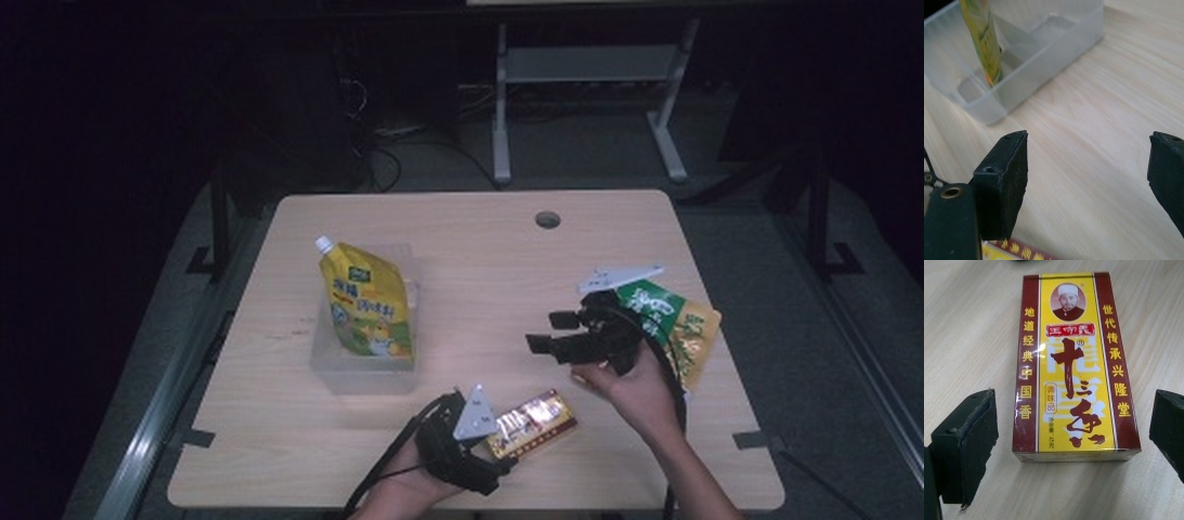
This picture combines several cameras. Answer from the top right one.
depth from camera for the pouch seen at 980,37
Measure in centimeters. 23.7 cm
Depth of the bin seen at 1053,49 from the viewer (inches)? 11.0 in
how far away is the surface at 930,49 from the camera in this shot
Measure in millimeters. 324 mm
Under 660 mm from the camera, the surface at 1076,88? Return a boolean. true
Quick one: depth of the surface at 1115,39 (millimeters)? 325 mm
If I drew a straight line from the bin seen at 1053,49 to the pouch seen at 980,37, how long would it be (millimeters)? 83 mm
